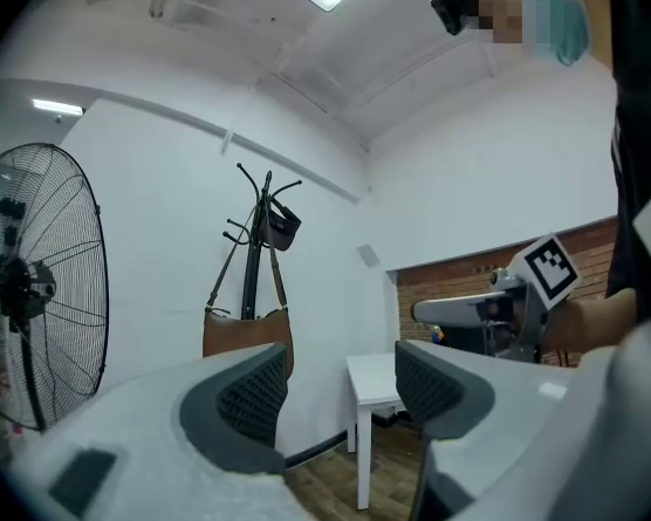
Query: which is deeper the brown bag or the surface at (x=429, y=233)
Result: surface at (x=429, y=233)
